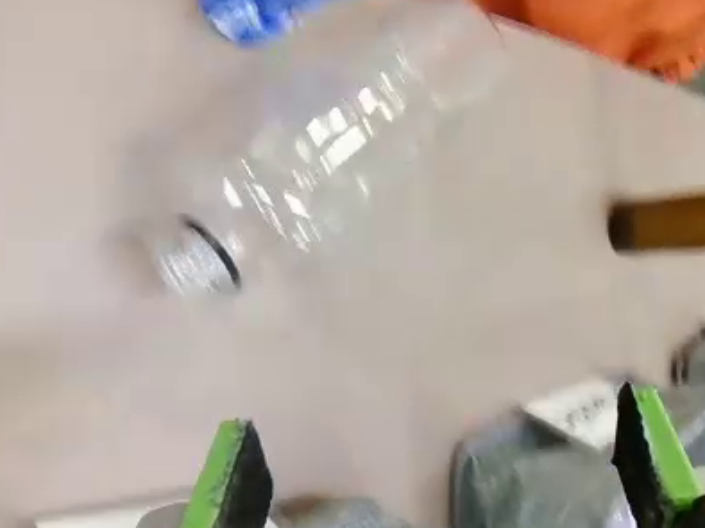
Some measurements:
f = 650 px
The range from the camera to the spot at pixel (x=2, y=165) is 0.259m.
The z-distance from the camera to the spot at pixel (x=482, y=494) is 0.409m.
From the lens, the spot at pixel (x=552, y=364) is about 0.508m away.
From the lens, the spot at pixel (x=539, y=476) is about 0.395m away.
The camera sees the spot at pixel (x=421, y=253) at a depth of 0.419m.
The depth gap between the spot at pixel (x=38, y=27) and the farther spot at pixel (x=208, y=97) is 0.058m.
The distance from the spot at pixel (x=482, y=494) to the spot at pixel (x=38, y=27) is 0.381m.
Between the spot at pixel (x=539, y=476) and the spot at pixel (x=2, y=165), the distance is 0.358m.
